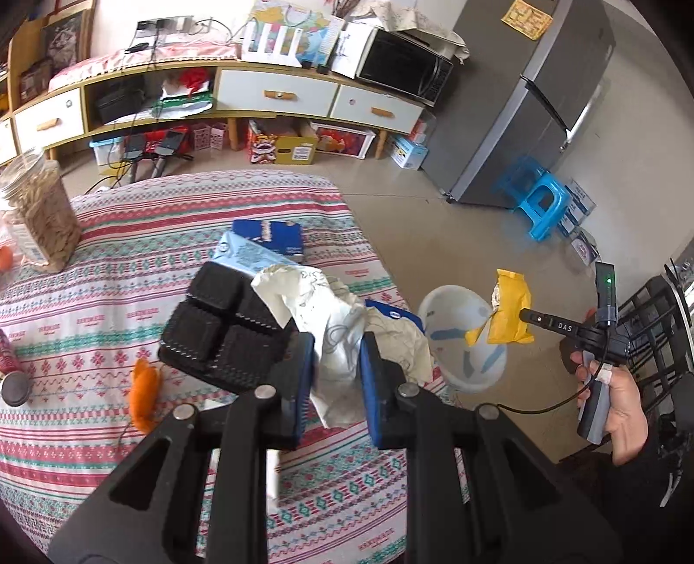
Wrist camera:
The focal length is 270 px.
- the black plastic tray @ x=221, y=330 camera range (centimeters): 20.5
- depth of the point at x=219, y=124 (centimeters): 87.4
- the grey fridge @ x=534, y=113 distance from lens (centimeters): 86.5
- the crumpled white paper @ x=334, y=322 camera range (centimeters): 11.5
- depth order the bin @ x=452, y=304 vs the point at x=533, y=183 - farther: point at x=533, y=183
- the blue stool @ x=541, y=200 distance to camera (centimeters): 173.1
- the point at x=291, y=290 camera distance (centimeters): 13.3
